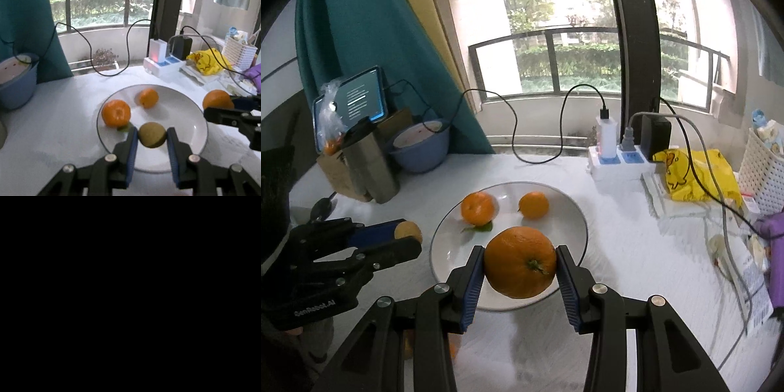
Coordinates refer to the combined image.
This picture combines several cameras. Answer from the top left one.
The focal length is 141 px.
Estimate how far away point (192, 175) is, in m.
0.07
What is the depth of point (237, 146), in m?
0.22
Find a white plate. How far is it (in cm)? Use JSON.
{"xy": [182, 109], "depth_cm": 26.1}
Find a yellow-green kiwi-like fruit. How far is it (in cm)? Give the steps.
Position in the image: (152, 135)
Edge pixels: (152, 121), (152, 148)
Size in the image = 148 - 121 = 27 px
Actual size ≈ 2.2 cm
Depth = focal length * actual size / size in the image = 141 * 2.2 / 27 = 11.5 cm
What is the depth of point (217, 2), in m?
1.23
